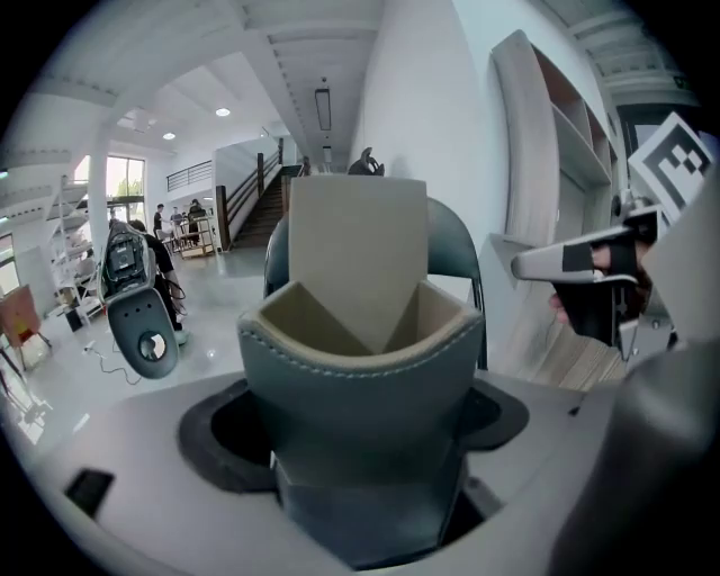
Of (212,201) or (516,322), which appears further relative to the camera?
(212,201)

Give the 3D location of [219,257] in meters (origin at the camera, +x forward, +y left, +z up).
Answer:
(2.187, 2.227, 0.478)

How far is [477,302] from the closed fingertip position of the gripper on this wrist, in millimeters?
320

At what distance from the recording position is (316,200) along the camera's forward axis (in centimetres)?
10.5

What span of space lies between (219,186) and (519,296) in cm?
380.3

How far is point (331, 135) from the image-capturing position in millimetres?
2801

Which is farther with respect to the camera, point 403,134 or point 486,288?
point 403,134

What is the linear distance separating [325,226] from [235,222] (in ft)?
12.720

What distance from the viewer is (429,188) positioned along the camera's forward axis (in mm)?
563

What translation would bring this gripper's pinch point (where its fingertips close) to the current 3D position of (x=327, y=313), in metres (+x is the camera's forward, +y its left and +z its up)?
(0.004, 0.031, 0.036)

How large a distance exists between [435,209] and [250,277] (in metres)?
1.446

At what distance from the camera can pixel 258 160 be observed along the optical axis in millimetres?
3239

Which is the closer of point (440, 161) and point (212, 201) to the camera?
point (440, 161)

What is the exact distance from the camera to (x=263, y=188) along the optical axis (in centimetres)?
357.1

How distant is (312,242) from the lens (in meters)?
0.107

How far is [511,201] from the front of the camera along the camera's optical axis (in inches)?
12.25

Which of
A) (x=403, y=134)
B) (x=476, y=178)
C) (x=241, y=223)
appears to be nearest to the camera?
(x=476, y=178)

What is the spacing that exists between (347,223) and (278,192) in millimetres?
4598

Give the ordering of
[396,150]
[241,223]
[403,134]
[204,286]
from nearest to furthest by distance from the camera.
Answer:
[403,134] < [396,150] < [204,286] < [241,223]

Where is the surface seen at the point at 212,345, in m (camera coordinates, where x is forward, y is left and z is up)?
(0.936, 1.062, -0.416)

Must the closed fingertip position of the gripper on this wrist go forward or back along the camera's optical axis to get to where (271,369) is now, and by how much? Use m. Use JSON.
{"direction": "back", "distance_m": 0.056}

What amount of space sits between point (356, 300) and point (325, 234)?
0.049 metres

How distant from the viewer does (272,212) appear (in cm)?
322.9

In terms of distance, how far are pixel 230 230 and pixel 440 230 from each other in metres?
3.662

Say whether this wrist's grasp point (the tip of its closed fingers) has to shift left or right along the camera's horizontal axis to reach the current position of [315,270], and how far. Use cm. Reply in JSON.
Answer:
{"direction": "left", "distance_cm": 3.9}

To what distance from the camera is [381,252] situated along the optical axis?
11.0 cm

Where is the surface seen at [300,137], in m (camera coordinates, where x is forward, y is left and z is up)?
(2.743, 1.272, 3.130)
